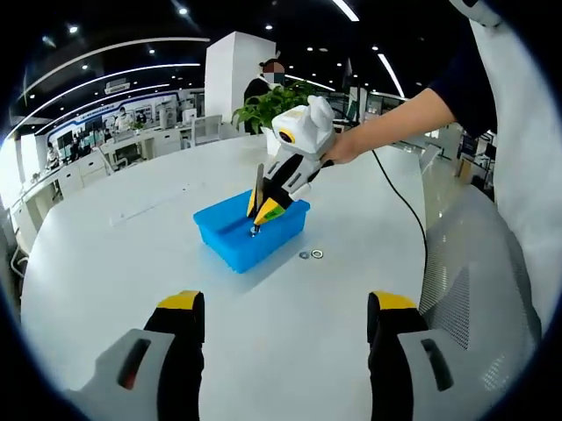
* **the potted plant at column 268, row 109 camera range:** 0.64 m.
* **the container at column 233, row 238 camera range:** 0.31 m.
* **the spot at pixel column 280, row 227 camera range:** 0.28 m.
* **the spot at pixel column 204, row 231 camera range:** 0.26 m.
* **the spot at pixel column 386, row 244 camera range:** 0.31 m.
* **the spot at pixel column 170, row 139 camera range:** 2.10 m.
